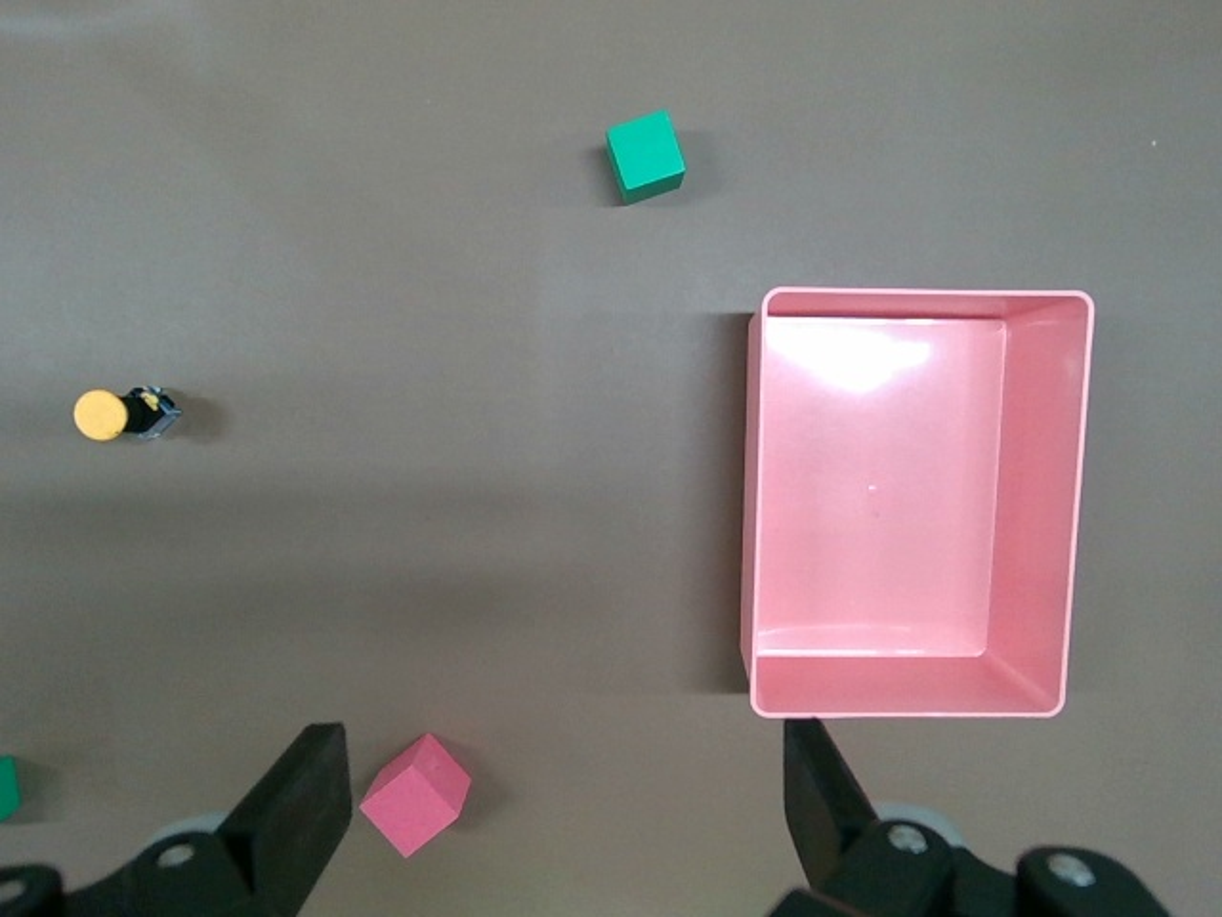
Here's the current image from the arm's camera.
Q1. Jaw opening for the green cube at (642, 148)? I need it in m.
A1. Around 0.053 meters.

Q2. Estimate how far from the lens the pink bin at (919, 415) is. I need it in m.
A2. Around 0.636 meters.

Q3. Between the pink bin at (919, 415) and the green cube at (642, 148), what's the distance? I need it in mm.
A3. Around 322 millimeters.

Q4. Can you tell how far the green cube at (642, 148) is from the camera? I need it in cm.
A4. Around 56.9 centimeters.

